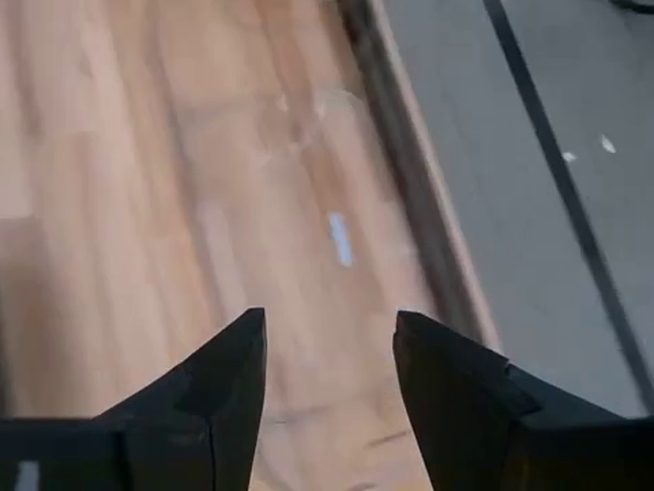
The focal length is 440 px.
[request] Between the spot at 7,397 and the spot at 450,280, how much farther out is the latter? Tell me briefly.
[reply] 0.089 meters more distance.
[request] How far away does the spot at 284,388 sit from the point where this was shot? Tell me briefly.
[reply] Around 0.292 meters.
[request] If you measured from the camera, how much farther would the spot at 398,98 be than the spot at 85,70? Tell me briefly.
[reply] Close to 0.052 meters.
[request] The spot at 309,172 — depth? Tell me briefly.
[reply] 0.333 meters from the camera.
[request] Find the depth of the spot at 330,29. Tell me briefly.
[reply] Somewhere near 0.367 meters.
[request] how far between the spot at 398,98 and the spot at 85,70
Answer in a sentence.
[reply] That's roughly 0.236 meters.
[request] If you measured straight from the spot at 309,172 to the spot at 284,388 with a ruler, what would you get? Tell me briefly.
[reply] ~0.156 meters
